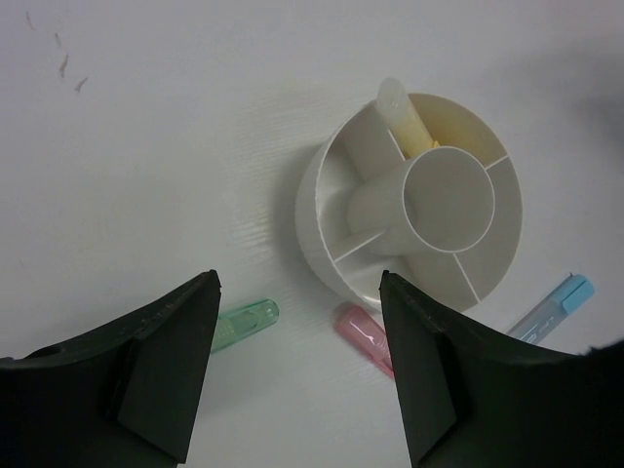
Is the gap between the camera and the spot at (162, 273) smaller than 0.5 m? Write 1 for yes and 0 for no.
1
Work out which of the spot at (342, 394) and the spot at (462, 273) is closer to the camera. Use a full sentence.
Comparing the spot at (342, 394) with the spot at (462, 273), the nearer to the camera is the spot at (462, 273).
How much distance lies between the spot at (162, 273) and the spot at (462, 273), point to point? Use a full sentence.
The Euclidean distance from the spot at (162, 273) to the spot at (462, 273) measures 0.216 m.
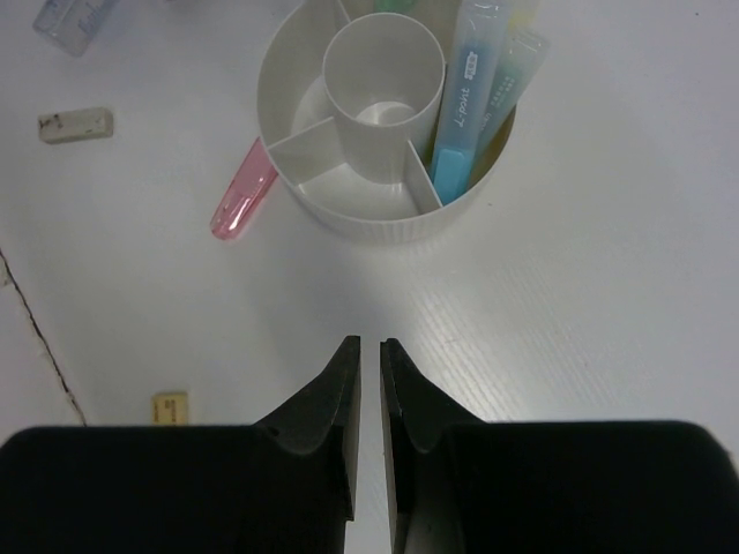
Is the gap between the camera and the spot at (16, 253) smaller than 0.7 m? Write 1 for yes and 0 for no.
1
Work out which of the spot at (492, 54) and the spot at (613, 238) is closer to the camera. Use a full sentence.
Comparing the spot at (492, 54) with the spot at (613, 238), the nearer to the camera is the spot at (492, 54).
How much distance lies between the spot at (234, 329) and the spot at (139, 424), point to point? Use a full sentence.
The Euclidean distance from the spot at (234, 329) to the spot at (139, 424) measures 0.100 m.
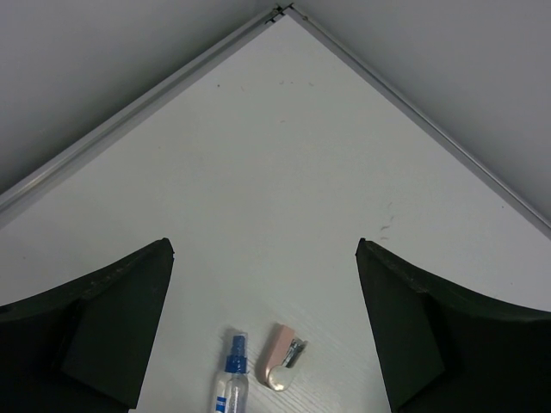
Is the gap between the camera and the spot at (296, 150) smaller than 0.3 m? Write 1 for yes and 0 for no.
0
Work out which of the spot at (458, 329) and the spot at (412, 40) is closer to the camera. Use a full sentence.
Comparing the spot at (458, 329) with the spot at (412, 40), the nearer to the camera is the spot at (458, 329).
How much distance lies between the spot at (253, 366) and the spot at (71, 166), point to point? Use a full sentence.
The Euclidean distance from the spot at (253, 366) to the spot at (71, 166) measures 0.320 m.
